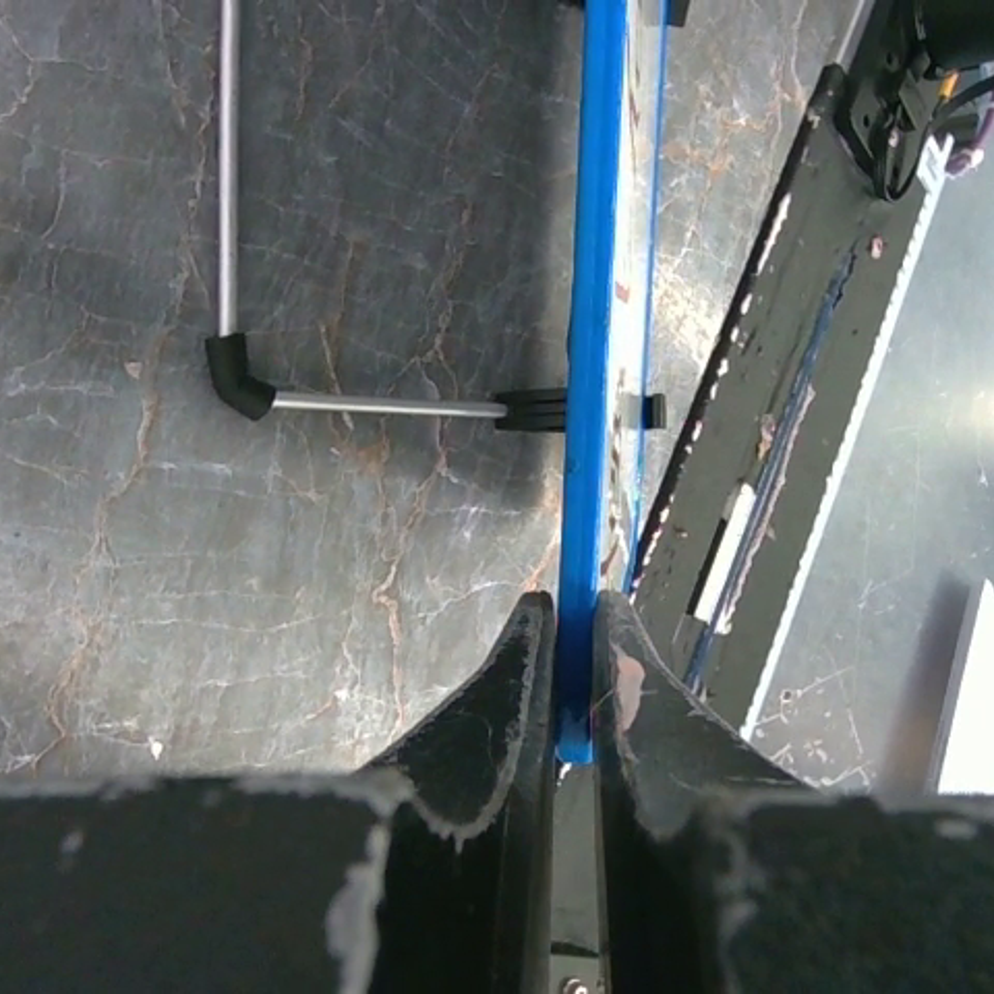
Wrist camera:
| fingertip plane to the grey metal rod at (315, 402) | 114 millimetres |
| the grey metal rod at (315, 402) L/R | left |
